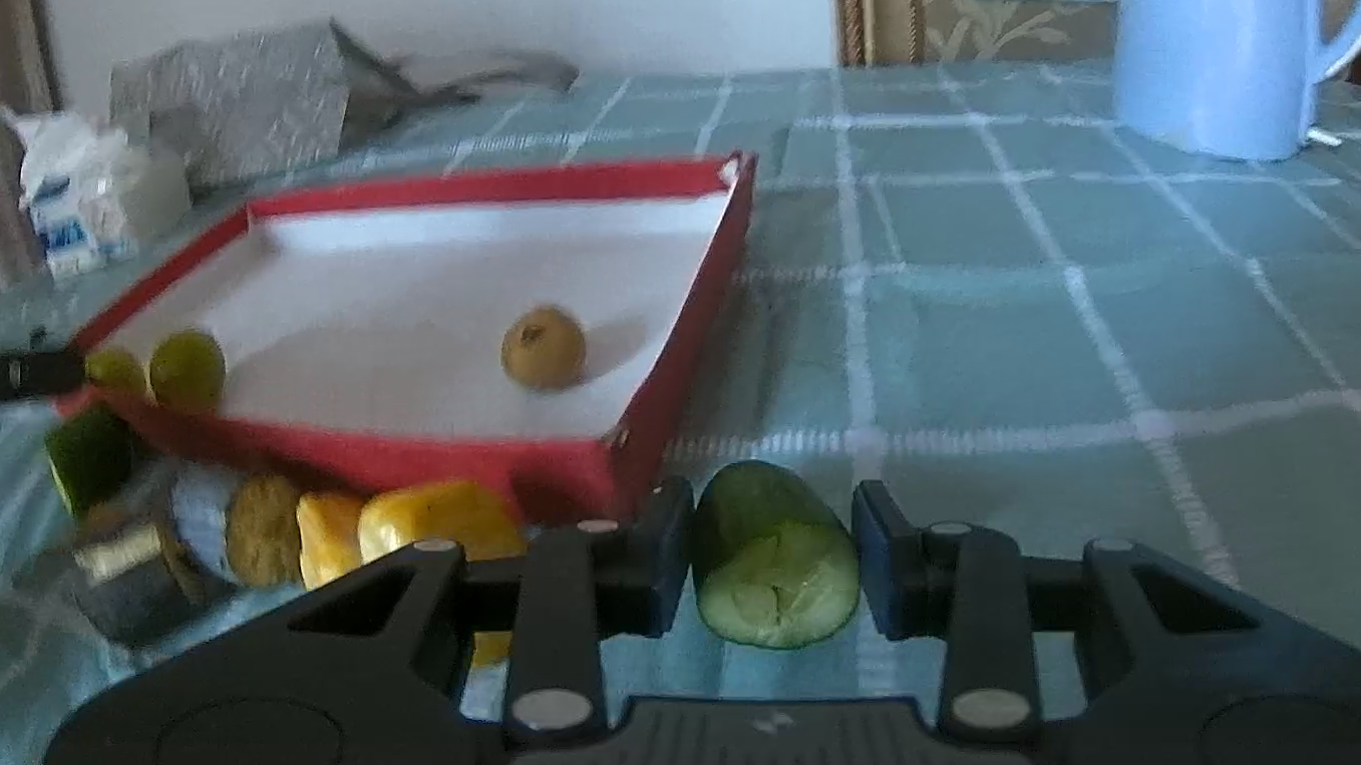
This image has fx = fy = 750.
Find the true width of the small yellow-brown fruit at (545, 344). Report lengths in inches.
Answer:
1.1 in
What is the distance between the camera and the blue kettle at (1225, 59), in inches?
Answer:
15.4 in
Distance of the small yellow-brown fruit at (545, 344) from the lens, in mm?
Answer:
236 mm
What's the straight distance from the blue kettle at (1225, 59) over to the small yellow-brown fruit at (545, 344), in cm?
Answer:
42.9 cm
